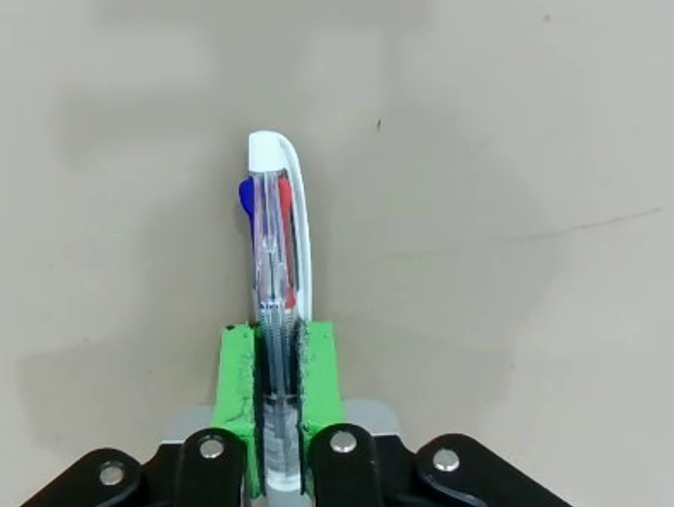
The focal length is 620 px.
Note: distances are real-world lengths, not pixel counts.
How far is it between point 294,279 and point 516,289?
61 millimetres

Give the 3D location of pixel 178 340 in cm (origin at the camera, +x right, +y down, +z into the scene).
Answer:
(-3.9, 2.2, 14.9)

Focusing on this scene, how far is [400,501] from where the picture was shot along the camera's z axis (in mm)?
97

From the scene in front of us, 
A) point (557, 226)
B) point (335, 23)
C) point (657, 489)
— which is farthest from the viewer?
point (657, 489)

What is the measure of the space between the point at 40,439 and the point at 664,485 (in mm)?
213

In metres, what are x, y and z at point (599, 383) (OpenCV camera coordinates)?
(0.081, 0.040, 0.177)

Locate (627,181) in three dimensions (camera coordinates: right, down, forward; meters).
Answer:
(0.081, -0.019, 0.159)

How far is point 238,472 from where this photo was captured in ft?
0.313

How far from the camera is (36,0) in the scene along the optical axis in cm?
11.9

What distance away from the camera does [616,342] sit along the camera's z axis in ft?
0.569

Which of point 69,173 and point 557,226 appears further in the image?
point 557,226

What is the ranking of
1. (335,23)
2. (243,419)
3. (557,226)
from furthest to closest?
(557,226) → (335,23) → (243,419)

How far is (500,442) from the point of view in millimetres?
176

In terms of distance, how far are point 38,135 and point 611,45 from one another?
145 millimetres

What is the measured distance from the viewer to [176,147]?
13.5 centimetres

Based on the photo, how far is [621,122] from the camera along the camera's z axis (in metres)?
0.153

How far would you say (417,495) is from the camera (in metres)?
0.096

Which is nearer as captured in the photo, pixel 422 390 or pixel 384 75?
pixel 384 75

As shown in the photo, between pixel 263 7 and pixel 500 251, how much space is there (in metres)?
0.084

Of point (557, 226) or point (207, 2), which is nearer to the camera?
point (207, 2)

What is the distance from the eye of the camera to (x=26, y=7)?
0.392ft

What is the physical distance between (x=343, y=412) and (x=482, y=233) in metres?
0.062
